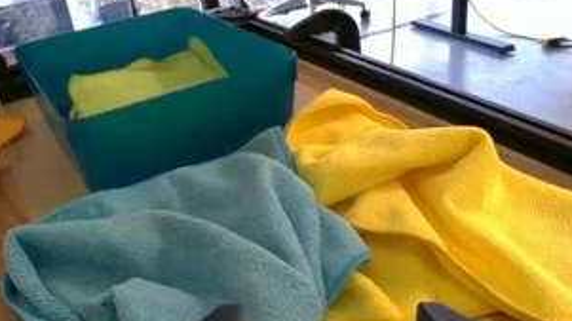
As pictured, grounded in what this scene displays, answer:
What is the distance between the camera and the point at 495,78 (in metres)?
2.884

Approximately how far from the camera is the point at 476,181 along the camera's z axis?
0.362 m

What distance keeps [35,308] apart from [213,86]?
0.206 metres

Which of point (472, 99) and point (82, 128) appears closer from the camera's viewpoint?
point (82, 128)

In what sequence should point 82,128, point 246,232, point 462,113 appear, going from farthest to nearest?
point 462,113
point 82,128
point 246,232

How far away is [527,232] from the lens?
1.126 ft

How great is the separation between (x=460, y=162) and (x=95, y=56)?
42.3 centimetres

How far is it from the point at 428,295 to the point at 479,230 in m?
0.047

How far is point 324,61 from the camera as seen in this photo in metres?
0.664

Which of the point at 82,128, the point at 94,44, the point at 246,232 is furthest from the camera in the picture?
the point at 94,44

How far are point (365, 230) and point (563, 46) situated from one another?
3154 mm

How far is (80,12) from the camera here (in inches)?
124.32

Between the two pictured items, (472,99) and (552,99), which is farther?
(552,99)

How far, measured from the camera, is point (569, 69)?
288.6 cm

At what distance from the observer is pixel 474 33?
3455 millimetres

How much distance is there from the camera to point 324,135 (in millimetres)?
417

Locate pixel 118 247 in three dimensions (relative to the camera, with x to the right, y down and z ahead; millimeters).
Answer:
(-87, 46, 318)

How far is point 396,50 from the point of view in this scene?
3394 millimetres

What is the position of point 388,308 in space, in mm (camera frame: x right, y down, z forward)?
(50, 73, 297)

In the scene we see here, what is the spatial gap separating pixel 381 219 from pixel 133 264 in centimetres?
13.7

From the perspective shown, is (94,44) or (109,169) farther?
(94,44)

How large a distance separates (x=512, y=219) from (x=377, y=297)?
0.341 feet

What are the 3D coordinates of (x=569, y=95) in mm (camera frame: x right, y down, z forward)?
(1180, -263, 2622)
